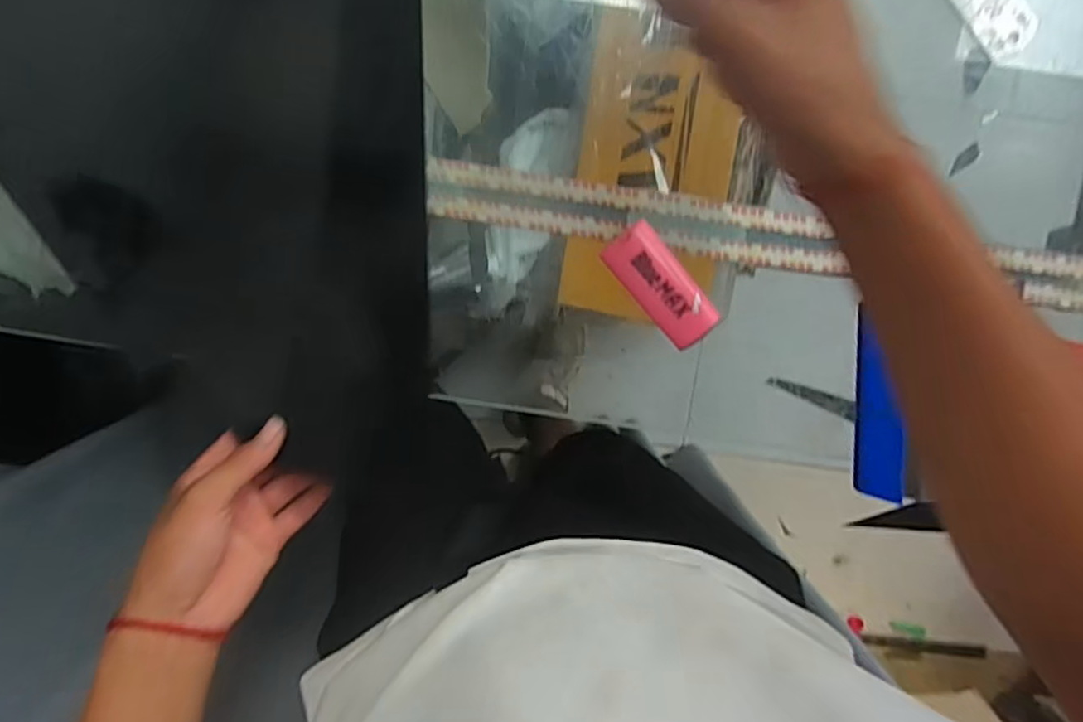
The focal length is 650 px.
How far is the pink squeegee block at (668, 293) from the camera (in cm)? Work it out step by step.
Opposite edges: (618, 235), (703, 338)
Real span ≈ 9.4 cm
Span in the image = sqrt((703 - 618)^2 + (338 - 235)^2) = 134 px
Depth = focal length * real span / span in the image = 650 * 9.4 / 134 = 45.6 cm
